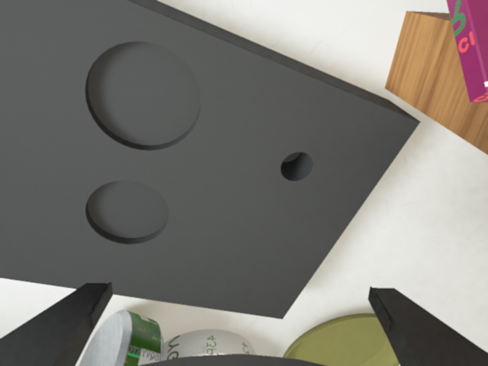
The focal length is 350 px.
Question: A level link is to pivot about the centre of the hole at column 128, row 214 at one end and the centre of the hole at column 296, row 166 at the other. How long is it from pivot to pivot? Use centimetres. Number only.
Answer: 10.0

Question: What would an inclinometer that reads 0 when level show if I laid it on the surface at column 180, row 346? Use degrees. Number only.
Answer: 84

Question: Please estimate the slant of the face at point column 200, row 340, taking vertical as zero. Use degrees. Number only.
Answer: 6

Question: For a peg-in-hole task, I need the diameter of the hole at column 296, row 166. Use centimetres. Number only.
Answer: 1.9

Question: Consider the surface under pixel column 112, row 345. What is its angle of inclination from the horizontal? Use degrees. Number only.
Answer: 90

